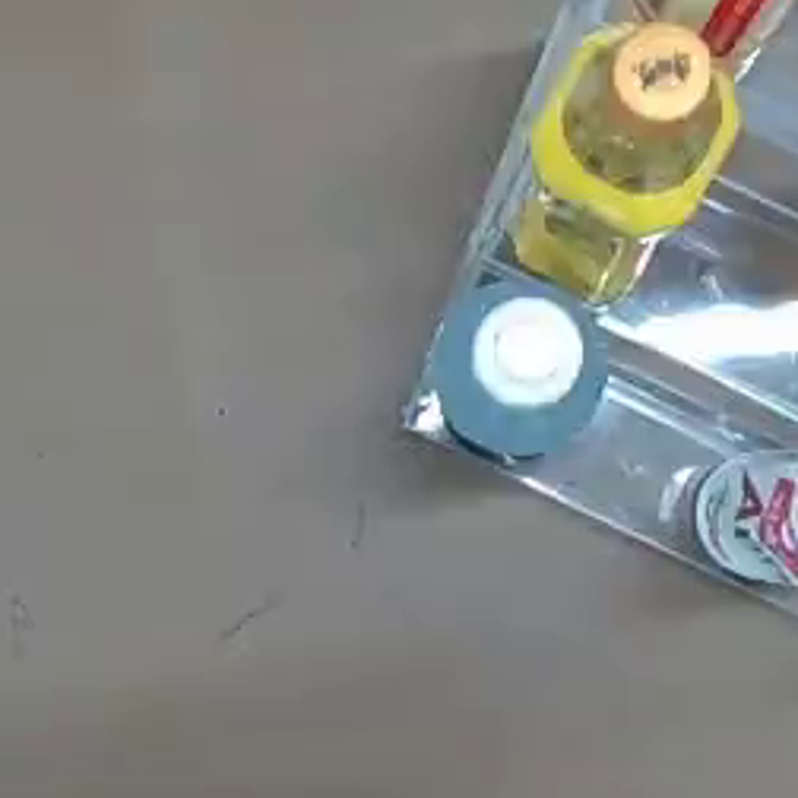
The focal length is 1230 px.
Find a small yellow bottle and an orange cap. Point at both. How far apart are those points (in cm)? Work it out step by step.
Small yellow bottle: pixel (634, 134), depth ≈ 36.1 cm
Orange cap: pixel (663, 71), depth ≈ 34.7 cm
Gap across the image ≈ 1.5 cm
Depth gap = 36.1 - 34.7 = 1.4 cm
Distance = sqrt(gap across the image^2 + depth gap^2) = sqrt(1.5^2 + 1.4^2) = 2.1 cm
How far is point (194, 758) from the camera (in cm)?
67.4
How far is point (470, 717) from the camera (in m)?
0.669
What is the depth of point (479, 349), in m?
0.442
